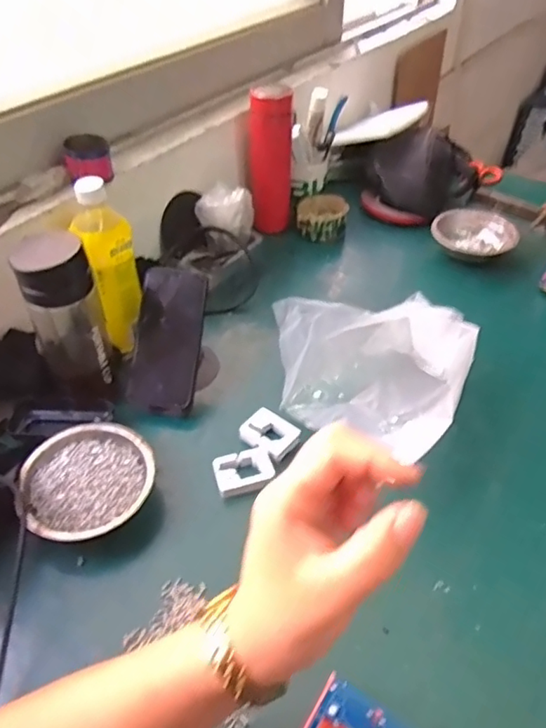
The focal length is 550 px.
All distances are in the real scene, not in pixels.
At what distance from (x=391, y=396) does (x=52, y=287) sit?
1.335ft

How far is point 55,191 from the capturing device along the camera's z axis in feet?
2.124

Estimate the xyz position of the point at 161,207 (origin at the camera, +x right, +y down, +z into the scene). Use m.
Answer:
(-0.159, -0.223, 0.787)

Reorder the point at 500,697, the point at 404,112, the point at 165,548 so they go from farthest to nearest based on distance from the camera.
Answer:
the point at 404,112, the point at 165,548, the point at 500,697

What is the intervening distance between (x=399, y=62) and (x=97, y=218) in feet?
3.133

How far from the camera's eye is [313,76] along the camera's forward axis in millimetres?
981

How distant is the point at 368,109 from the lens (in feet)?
3.914

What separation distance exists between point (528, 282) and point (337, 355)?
0.390 m

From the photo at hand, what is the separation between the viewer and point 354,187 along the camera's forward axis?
1.028m

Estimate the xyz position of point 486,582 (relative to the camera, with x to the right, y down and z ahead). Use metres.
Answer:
(0.196, 0.200, 0.506)

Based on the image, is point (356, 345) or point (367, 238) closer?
point (356, 345)

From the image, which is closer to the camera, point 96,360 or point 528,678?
point 528,678

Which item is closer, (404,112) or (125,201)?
(125,201)

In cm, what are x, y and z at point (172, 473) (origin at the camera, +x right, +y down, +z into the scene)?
(-11.2, 12.2, 61.5)

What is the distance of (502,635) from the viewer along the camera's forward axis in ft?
1.550

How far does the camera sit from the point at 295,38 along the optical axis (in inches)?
39.10

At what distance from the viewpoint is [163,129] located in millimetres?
788

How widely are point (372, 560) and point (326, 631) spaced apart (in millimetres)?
40

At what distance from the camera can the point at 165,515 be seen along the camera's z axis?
0.584m

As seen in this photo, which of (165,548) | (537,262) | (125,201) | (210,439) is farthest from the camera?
(537,262)

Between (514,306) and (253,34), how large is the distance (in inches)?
24.44

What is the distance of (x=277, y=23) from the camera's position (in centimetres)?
97.4

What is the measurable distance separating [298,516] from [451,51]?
162.1 centimetres
